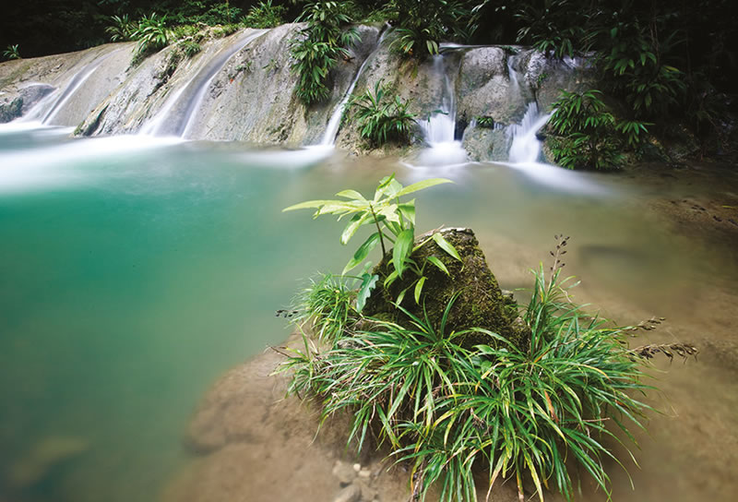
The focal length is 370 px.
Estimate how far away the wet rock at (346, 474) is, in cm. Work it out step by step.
Edges: (332, 472), (357, 472)
Real size ~ 11.6 cm
Size in the image = 357 - 332 = 25 px
Depth = focal length * real size / size in the image = 370 * 11.6 / 25 = 171.7 cm
